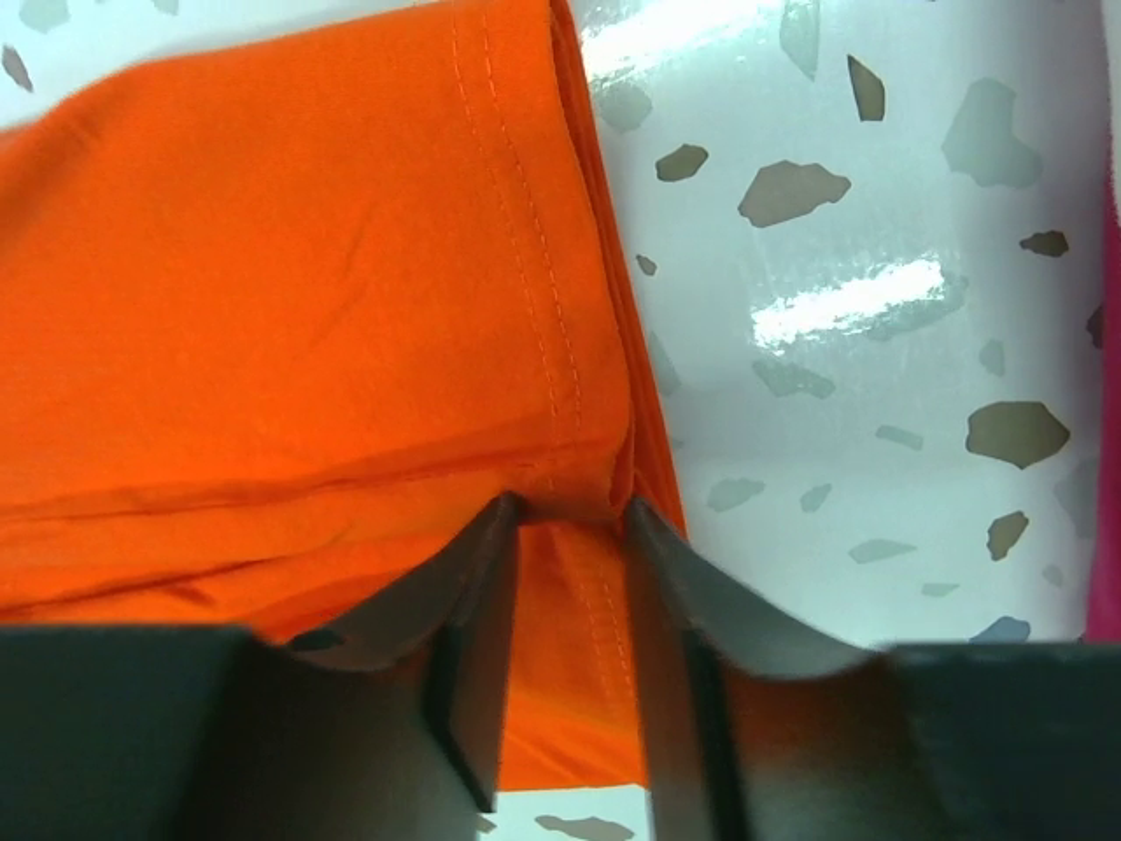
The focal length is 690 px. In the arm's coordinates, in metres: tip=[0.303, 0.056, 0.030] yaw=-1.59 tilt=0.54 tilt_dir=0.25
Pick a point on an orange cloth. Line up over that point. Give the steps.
Orange cloth: pixel (317, 307)
Going straight down, the gripper lands at: (573, 499)
Offset right in the image ≈ -0.058 m
Offset up in the image ≈ 0.041 m
Image right, in the arm's axes = (cos(yaw), sin(yaw)) = (cos(-1.59), sin(-1.59)) = (-0.019, -1.000)
Image up, in the arm's axes = (-sin(yaw), cos(yaw)) = (1.000, -0.019)
Move = offset right × image right + offset up × image up = -0.058 × (-0.019, -1.000) + 0.041 × (1.000, -0.019) = (0.042, 0.057) m
Target = tip + move = (0.303, 0.056) + (0.042, 0.057) = (0.345, 0.113) m
Distance to move = √(0.042² + 0.057²) = 0.071 m
Already lined up (within 0.02 m)? 0.071 ≥ 0.02, so no
